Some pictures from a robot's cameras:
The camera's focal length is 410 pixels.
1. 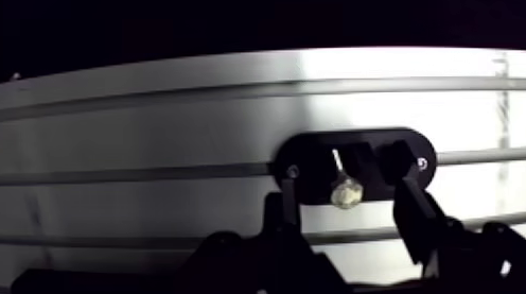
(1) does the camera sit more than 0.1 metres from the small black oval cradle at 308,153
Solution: yes
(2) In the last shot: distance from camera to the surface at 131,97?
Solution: 0.259 metres
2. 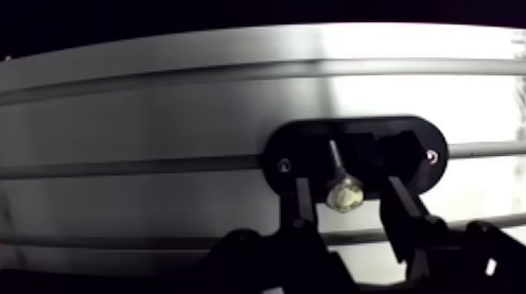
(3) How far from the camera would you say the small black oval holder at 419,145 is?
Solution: 0.207 metres
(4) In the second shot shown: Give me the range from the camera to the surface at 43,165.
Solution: 0.237 metres
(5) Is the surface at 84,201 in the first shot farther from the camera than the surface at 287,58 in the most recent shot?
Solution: yes
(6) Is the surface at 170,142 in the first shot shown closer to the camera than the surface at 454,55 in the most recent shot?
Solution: no
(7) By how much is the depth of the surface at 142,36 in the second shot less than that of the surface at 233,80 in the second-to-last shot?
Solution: 0.036 metres
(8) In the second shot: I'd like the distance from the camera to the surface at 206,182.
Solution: 0.232 metres
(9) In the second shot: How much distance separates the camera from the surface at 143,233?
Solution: 0.241 metres
